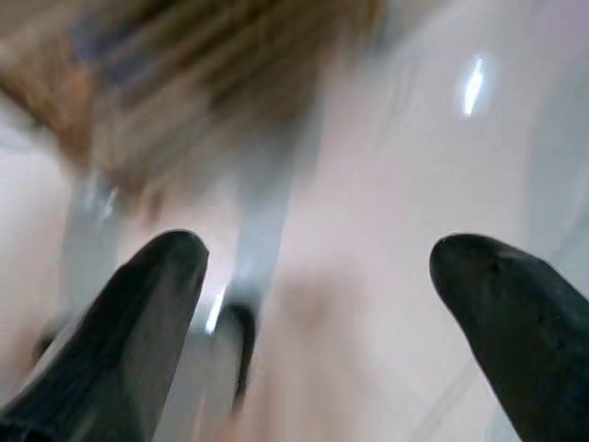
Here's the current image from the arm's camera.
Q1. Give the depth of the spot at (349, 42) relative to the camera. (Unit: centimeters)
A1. 78.6 cm

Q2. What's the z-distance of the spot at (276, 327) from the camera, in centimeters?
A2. 61.0 cm

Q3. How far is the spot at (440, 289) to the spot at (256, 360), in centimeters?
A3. 54.4 cm

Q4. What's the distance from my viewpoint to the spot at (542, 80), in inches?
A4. 33.5 in

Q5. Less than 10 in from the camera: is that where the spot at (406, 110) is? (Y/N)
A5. N

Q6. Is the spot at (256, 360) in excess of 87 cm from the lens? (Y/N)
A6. N

